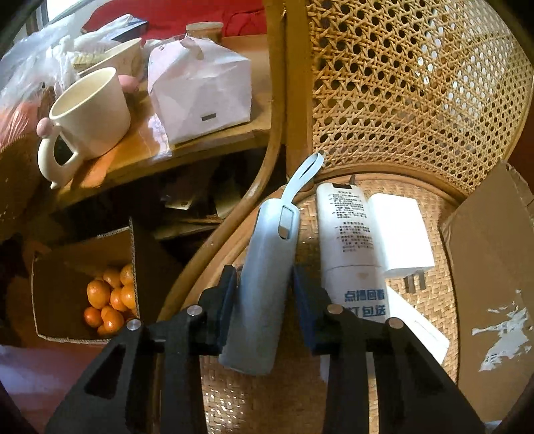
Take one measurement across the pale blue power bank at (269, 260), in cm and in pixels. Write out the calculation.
True size ~ 2.8 cm
Edge pixels: (246, 254), (292, 266)
Size in the image = sqrt((292 - 246)**2 + (266 - 254)**2) = 48 px
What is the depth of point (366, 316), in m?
0.091
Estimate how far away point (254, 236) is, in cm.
12.5
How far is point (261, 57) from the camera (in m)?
0.325
